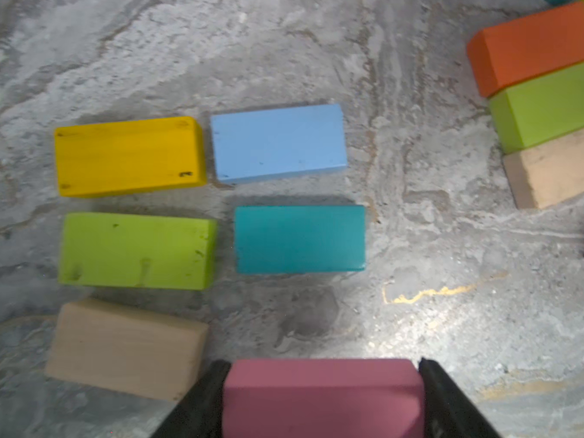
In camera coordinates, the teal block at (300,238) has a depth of 13.2 centimetres.
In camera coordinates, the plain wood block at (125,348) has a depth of 13.5 centimetres.
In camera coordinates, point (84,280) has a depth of 13.6 centimetres.
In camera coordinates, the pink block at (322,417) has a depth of 8.3 centimetres.
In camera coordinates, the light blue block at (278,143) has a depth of 13.4 centimetres.
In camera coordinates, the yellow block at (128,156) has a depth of 13.7 centimetres.
